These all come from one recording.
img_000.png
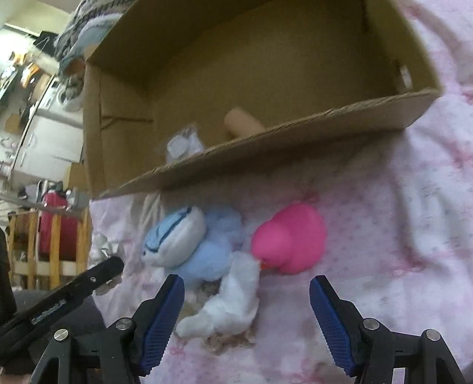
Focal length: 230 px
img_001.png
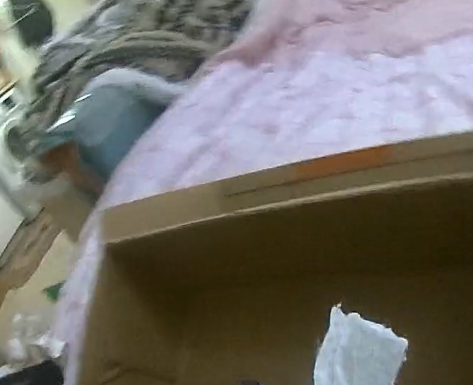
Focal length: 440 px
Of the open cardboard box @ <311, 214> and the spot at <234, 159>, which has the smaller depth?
The open cardboard box @ <311, 214>
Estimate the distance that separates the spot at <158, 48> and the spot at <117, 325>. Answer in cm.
60.9 centimeters
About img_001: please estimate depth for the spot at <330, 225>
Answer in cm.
24.6 centimeters
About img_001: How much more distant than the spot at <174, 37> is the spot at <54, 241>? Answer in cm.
144.1 centimeters
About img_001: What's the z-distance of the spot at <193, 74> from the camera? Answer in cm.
85.5 centimeters
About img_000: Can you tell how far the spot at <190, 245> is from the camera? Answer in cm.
14.2 centimeters
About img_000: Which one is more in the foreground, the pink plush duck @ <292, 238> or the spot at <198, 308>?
The pink plush duck @ <292, 238>
